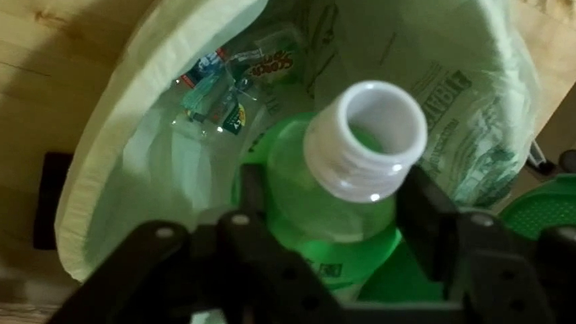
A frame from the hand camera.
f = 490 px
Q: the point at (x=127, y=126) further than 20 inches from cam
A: no
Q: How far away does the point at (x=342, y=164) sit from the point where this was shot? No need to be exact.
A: ~13 centimeters
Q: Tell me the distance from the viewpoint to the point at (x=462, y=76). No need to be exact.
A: ~30 centimeters
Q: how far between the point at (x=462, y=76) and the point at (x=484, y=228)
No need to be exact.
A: ~19 centimeters
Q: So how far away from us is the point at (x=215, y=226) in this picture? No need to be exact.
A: ~13 centimeters
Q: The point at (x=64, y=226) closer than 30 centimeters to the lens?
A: yes
